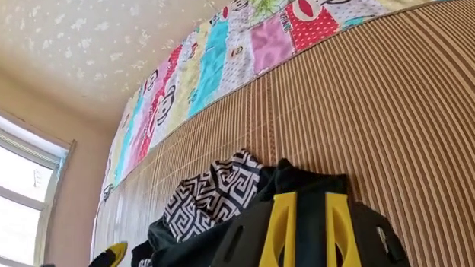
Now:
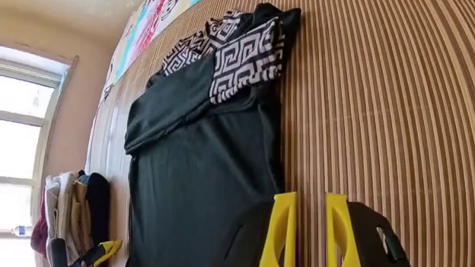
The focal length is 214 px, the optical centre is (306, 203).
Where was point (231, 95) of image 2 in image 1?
out of view
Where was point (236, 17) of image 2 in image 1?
[253, 171]
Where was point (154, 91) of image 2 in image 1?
[160, 252]
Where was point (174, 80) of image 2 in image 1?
[186, 253]
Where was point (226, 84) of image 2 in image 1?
out of view
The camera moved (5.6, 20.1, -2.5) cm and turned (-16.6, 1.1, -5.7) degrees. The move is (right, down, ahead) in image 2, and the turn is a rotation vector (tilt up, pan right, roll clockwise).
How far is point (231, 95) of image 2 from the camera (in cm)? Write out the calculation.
Match in image 1: out of view, so can't triangulate
Depth by eye ≈ 25.2 cm
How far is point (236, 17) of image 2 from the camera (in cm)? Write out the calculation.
Match in image 1: (253, 171)
Lens distortion: too large to triangulate
Depth by eye ≈ 28.8 cm
